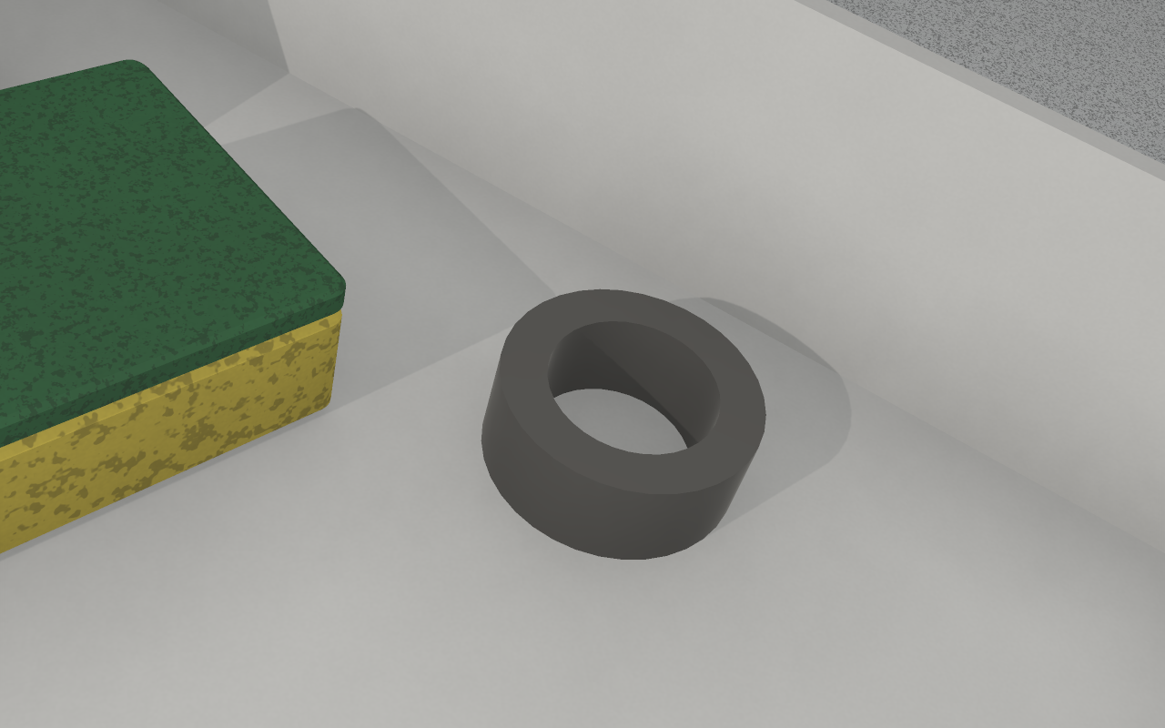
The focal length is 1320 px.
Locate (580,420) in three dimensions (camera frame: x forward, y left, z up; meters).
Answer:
(0.253, 0.000, -0.011)

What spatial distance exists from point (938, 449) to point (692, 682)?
0.273 ft

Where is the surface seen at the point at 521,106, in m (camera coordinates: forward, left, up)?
(0.280, 0.013, 0.055)

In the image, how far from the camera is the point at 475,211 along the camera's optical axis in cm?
28.8

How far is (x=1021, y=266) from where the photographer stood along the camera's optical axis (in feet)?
0.799

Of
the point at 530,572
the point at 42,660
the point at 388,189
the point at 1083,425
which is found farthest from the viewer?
the point at 388,189

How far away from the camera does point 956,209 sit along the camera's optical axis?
244 mm

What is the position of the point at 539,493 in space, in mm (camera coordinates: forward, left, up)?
(227, 7, -22)

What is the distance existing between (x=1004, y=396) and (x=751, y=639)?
0.077m

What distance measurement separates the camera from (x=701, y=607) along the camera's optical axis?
0.751 ft

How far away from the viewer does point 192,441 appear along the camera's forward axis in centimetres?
21.8

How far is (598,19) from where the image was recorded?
0.258 metres

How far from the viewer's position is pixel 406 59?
288 mm

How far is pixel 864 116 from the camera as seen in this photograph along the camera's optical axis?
0.794 feet

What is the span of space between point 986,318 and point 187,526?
152mm

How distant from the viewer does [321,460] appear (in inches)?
9.15

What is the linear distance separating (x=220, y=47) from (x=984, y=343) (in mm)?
185

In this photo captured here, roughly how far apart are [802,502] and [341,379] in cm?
9.0

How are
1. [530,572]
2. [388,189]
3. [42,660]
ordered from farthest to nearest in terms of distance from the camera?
[388,189], [530,572], [42,660]

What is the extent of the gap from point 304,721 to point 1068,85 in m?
1.905

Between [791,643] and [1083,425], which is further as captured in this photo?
[1083,425]

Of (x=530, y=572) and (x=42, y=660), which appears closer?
(x=42, y=660)
